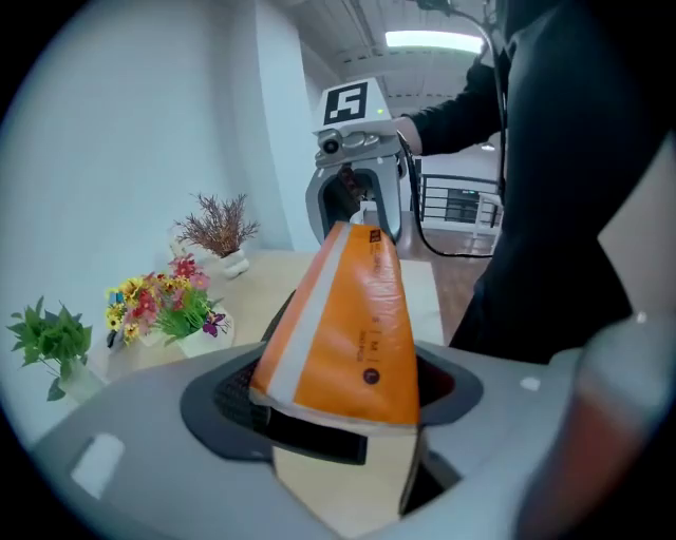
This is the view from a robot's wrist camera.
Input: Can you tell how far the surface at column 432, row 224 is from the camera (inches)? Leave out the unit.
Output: 118.3
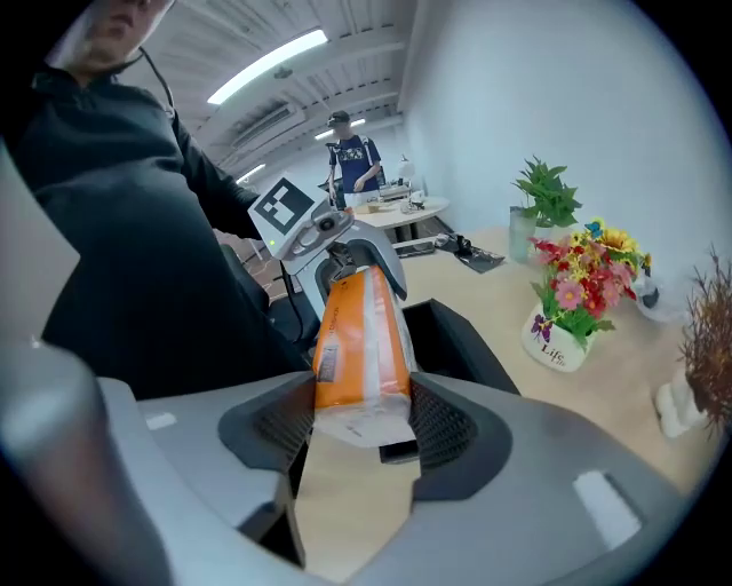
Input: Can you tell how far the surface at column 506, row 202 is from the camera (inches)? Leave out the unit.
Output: 39.4
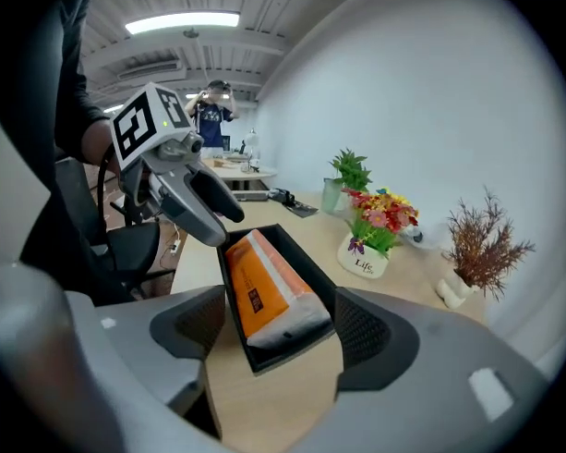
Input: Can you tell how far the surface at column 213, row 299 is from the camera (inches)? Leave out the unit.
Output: 3.1
